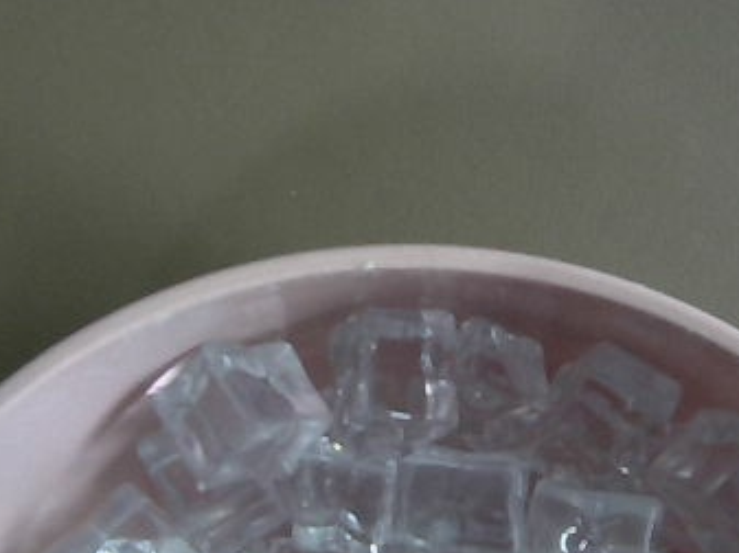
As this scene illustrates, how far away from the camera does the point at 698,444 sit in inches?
7.40

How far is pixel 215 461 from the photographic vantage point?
0.647 feet

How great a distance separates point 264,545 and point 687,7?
15.7cm

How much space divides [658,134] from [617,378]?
0.075 metres

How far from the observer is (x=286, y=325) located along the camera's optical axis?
191 millimetres

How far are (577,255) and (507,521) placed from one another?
0.079m

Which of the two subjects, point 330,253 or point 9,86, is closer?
point 330,253

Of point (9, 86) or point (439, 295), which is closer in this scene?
point (439, 295)

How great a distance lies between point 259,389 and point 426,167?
79 mm

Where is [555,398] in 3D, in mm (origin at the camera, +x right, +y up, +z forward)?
(37, -24, 199)

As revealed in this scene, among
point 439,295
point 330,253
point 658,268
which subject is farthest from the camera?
point 658,268

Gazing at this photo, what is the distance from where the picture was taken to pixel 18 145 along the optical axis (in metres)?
0.259

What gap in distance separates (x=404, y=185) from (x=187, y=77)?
0.194ft

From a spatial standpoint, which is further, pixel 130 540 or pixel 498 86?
pixel 498 86

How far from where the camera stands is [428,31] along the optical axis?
24.7cm

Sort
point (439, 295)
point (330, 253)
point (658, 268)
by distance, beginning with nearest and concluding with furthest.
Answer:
1. point (330, 253)
2. point (439, 295)
3. point (658, 268)

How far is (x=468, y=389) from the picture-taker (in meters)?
0.200

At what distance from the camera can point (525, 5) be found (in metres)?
0.244

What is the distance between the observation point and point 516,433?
19.9 centimetres

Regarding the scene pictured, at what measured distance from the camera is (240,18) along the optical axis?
0.251 m

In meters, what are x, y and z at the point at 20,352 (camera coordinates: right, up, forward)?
(-0.087, -0.019, 0.262)

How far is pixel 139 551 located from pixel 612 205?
0.133 meters

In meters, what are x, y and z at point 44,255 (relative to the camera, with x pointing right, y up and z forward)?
(-0.080, 0.005, 0.260)
